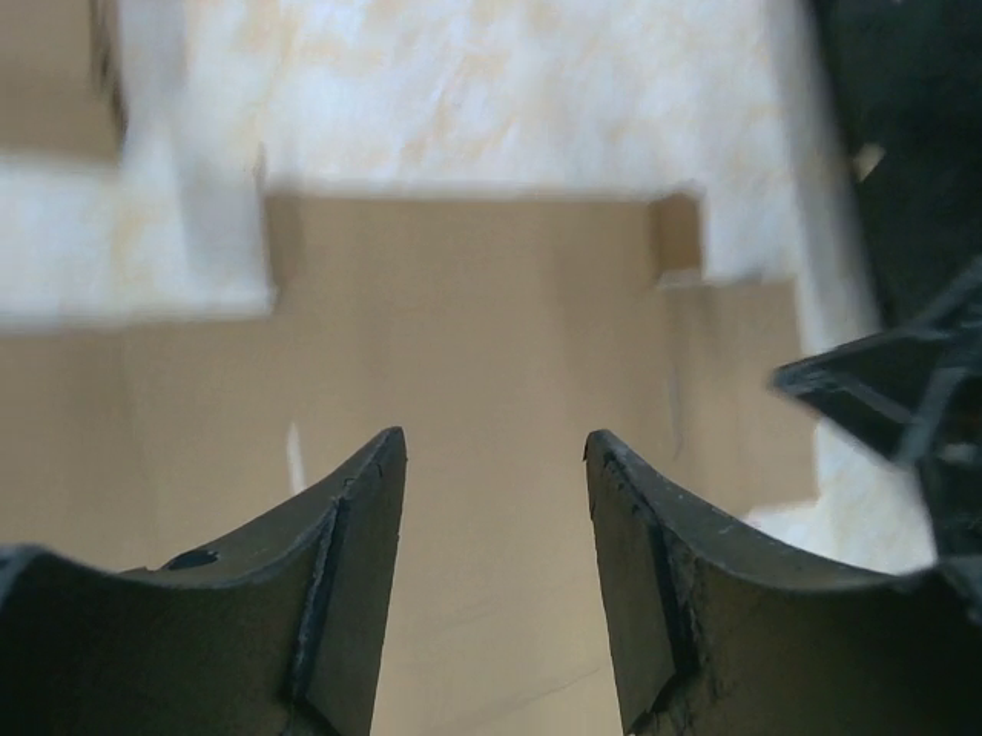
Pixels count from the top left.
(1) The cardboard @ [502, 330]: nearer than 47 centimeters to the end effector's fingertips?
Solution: Yep
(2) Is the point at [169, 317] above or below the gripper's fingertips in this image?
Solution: Above
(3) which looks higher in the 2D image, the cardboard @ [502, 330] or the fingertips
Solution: The cardboard @ [502, 330]
